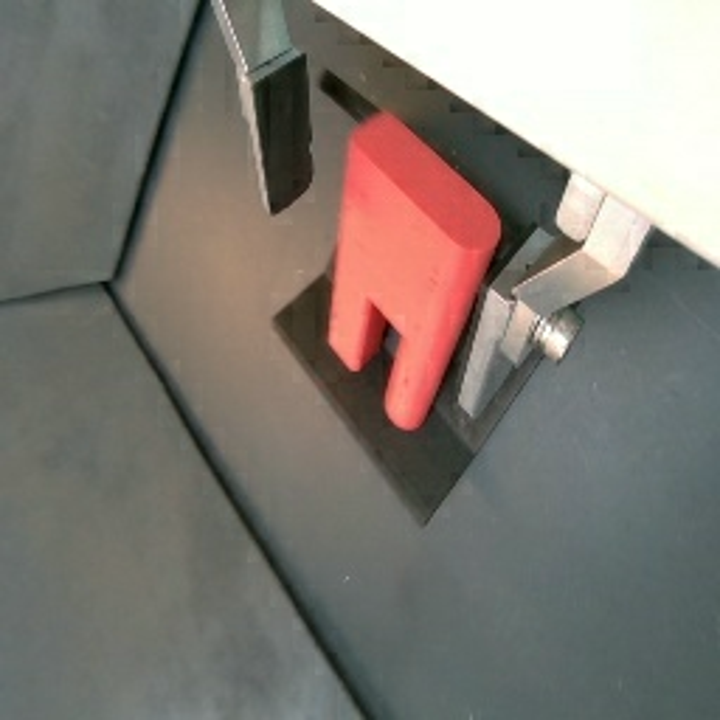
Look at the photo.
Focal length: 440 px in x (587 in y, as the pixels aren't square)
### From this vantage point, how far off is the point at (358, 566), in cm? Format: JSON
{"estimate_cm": 27.9}

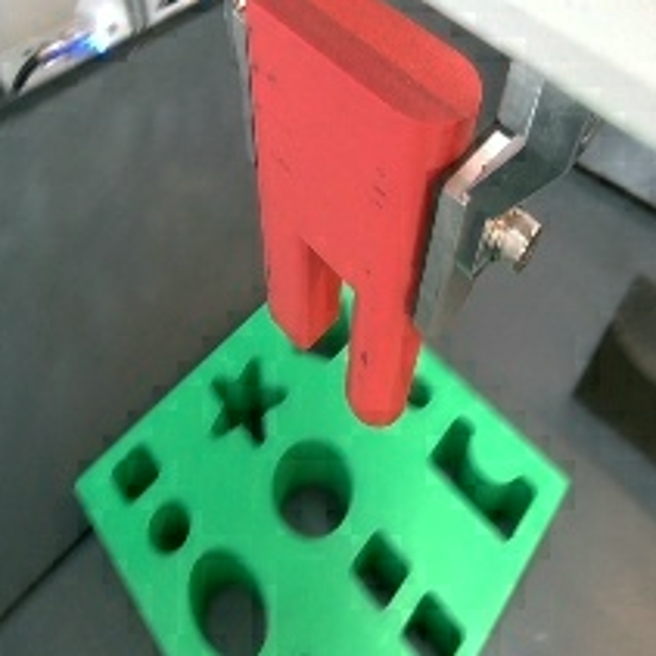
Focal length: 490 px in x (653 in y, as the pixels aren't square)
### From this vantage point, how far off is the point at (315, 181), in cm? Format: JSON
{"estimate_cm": 13.9}

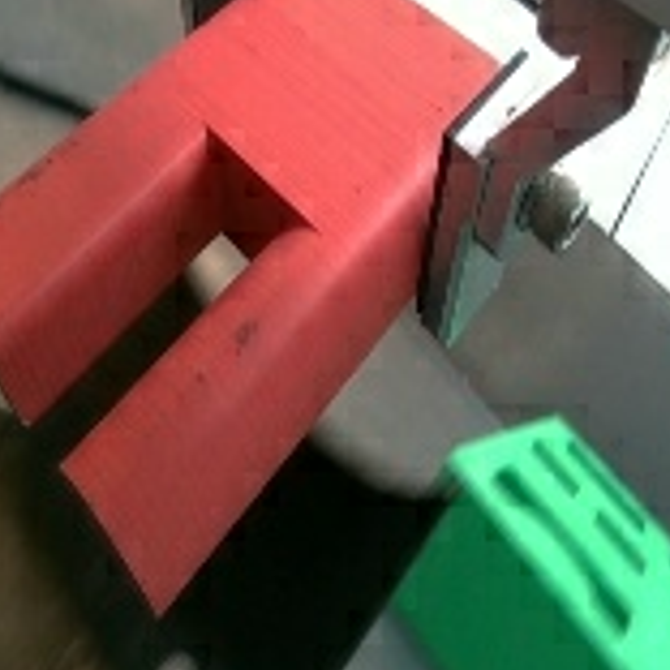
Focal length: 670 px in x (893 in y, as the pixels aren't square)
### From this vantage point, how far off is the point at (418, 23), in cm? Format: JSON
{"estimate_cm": 14.1}

